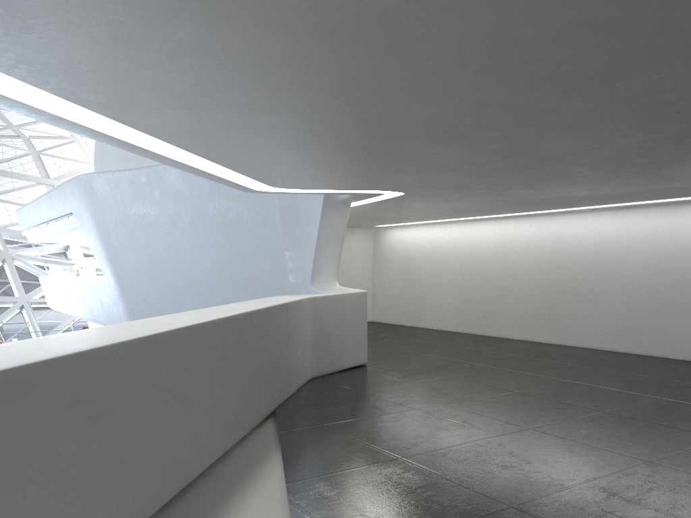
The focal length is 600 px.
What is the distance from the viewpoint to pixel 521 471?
22.0 feet

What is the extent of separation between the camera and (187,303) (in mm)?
19859

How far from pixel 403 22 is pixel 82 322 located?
47789mm

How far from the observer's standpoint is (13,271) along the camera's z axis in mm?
44627

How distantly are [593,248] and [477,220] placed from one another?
434 centimetres

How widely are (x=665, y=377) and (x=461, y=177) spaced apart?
20.3ft

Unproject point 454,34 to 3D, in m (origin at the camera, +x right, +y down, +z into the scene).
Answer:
(0.74, -1.52, 4.05)

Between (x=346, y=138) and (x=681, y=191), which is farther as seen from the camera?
(x=681, y=191)

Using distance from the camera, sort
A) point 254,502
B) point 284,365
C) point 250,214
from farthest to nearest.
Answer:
point 250,214 > point 284,365 > point 254,502

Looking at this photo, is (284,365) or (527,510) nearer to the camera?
(527,510)

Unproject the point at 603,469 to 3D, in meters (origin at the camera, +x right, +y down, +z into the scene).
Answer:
(2.91, 2.38, 6.75)

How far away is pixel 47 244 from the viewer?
47909 millimetres

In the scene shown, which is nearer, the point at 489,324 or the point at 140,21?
the point at 140,21

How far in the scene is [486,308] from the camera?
1967 centimetres

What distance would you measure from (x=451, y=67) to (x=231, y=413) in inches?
200

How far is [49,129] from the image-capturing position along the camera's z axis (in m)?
45.9

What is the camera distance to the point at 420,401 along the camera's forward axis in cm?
1013

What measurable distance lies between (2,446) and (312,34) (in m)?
3.27

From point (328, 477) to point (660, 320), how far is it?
1181 cm

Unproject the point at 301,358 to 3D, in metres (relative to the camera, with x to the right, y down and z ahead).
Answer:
(-0.84, 1.89, 11.35)

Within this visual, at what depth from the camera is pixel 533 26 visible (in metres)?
3.96

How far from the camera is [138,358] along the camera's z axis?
5311 mm

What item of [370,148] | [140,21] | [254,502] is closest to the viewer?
[140,21]
